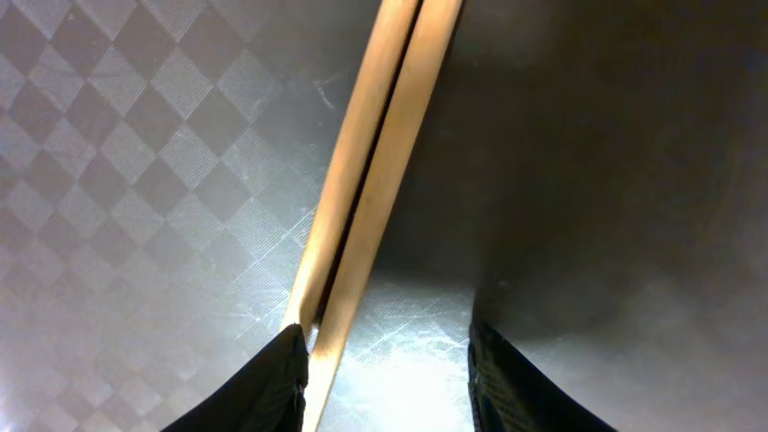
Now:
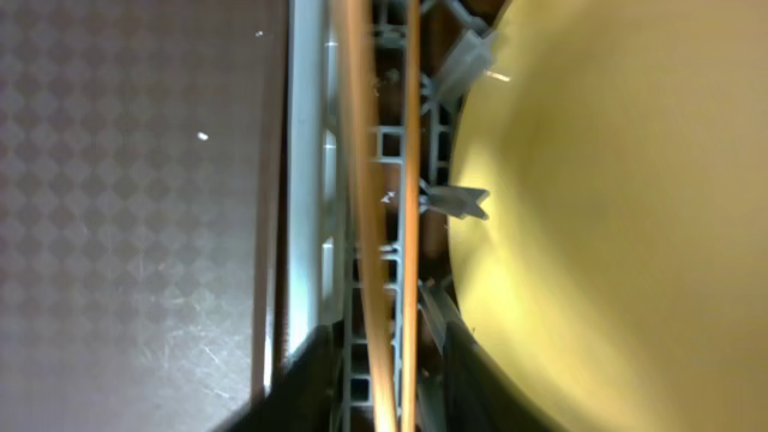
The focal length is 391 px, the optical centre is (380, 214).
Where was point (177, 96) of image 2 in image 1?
out of view
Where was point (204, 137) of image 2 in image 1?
out of view
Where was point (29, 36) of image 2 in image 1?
out of view
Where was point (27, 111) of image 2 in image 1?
out of view
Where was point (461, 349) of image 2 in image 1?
on the gripper
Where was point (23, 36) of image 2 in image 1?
out of view
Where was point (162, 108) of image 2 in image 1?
out of view
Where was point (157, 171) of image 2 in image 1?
out of view
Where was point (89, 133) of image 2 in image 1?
out of view
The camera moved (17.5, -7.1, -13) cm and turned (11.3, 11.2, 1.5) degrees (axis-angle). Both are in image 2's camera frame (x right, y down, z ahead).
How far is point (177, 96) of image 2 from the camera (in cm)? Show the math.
Match in image 1: out of view, so can't triangulate
Estimated depth ≈ 20.9 cm
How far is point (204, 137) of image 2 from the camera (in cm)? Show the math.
Match in image 1: out of view, so can't triangulate
Estimated depth ≈ 21.2 cm
